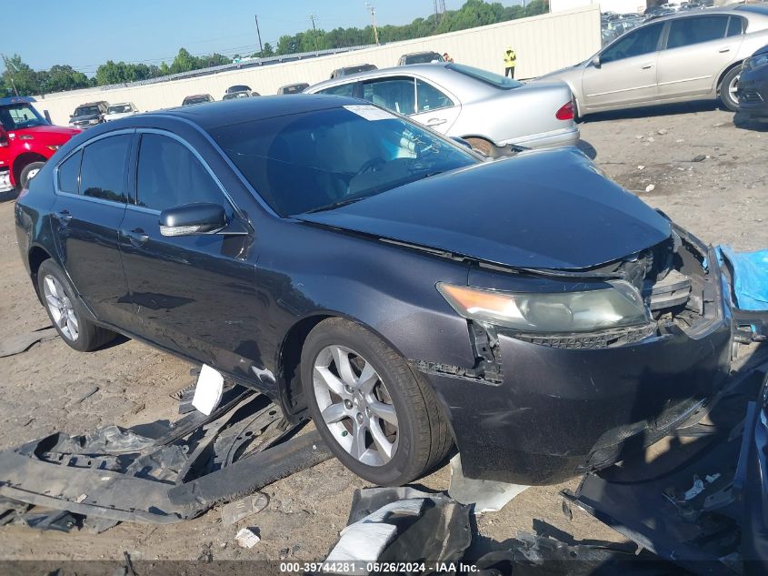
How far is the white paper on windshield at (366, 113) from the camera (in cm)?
434.8
